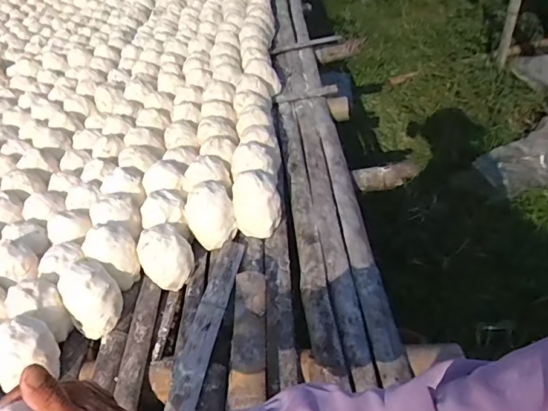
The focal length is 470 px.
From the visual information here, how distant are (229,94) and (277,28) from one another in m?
0.461

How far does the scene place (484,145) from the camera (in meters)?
1.769

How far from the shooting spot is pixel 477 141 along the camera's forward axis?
70.27 inches

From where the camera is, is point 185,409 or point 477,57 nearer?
point 185,409

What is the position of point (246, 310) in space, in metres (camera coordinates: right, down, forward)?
(-0.039, 0.145, 0.640)

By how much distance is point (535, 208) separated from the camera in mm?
1511

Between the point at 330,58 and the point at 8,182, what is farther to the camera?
the point at 330,58

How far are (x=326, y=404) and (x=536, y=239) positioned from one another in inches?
51.45

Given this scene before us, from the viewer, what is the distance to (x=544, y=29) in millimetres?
2242

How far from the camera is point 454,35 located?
2.339m

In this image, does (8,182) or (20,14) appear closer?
(8,182)

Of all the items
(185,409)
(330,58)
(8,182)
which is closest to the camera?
(185,409)

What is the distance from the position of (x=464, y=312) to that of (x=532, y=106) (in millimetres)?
984

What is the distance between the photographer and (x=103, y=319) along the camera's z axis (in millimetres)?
691

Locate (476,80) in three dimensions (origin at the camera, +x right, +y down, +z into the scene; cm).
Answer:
(82.8, -51.4, 194.3)

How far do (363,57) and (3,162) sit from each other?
189.4 cm

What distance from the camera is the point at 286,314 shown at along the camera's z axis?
0.684 metres

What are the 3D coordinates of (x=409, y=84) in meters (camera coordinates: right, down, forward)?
(0.619, -0.554, 2.155)

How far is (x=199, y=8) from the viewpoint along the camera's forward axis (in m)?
1.521

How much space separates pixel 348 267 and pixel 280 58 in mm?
755

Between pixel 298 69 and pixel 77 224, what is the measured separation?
27.66 inches

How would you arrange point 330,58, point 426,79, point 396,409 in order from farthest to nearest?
point 426,79
point 330,58
point 396,409

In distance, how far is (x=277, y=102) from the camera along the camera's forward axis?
1.091 metres
